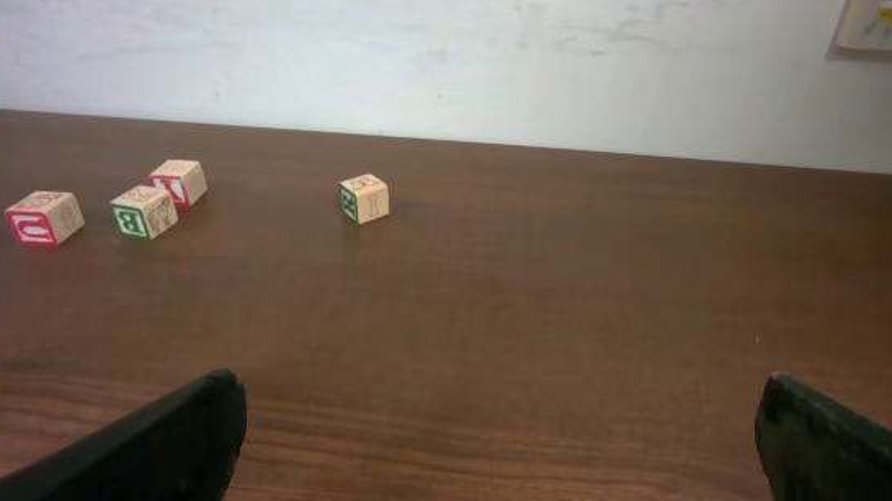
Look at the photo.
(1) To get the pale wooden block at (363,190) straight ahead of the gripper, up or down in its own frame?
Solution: down
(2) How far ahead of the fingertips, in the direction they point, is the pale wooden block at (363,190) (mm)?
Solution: approximately 345mm
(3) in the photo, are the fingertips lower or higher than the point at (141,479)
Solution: higher
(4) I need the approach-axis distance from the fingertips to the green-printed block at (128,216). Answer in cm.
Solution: approximately 29.8cm
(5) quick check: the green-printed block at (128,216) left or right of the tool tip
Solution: left
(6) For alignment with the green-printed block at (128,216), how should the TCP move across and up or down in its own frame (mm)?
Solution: 293mm left; 108mm down
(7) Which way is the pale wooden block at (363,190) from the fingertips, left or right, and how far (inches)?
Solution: 4.6in left
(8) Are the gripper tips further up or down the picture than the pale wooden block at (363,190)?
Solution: down
